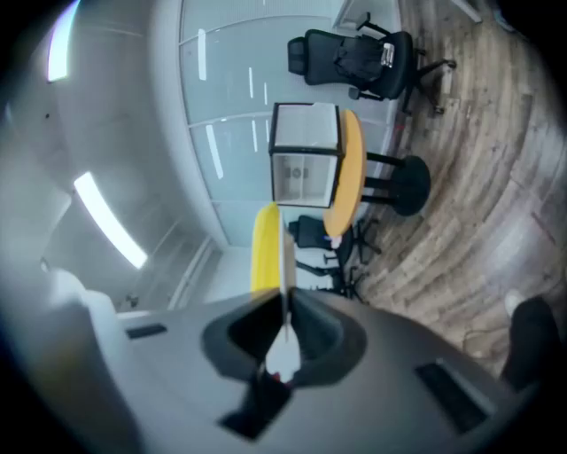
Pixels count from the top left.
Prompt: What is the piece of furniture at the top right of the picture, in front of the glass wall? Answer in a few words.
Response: A black office chair

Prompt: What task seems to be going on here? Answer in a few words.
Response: Unclear; perhaps moving a gripper around an office

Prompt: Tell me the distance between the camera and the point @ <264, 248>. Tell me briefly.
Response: Maybe 13.7 cm.

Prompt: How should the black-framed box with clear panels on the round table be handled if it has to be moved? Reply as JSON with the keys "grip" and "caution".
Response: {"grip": "Hold it by its sturdy black frame and support it from below", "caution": "Keep it level and avoid pressing on the clear panels"}

